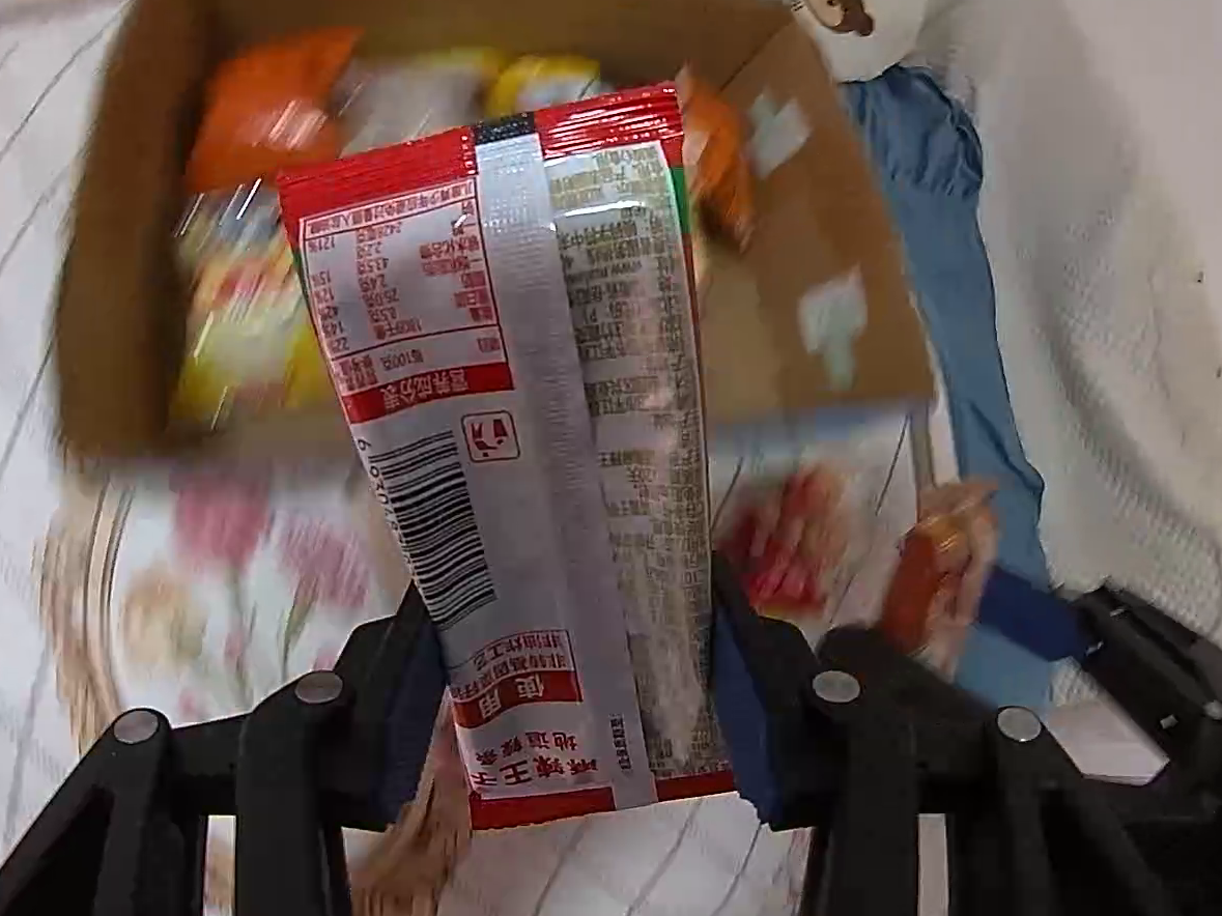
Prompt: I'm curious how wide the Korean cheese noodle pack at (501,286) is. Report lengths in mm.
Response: 48 mm

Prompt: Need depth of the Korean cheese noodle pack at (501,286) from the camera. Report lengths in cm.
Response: 7.9 cm

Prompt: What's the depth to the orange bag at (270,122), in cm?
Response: 21.9 cm

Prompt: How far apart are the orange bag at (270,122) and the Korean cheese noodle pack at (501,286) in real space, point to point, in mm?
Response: 204 mm

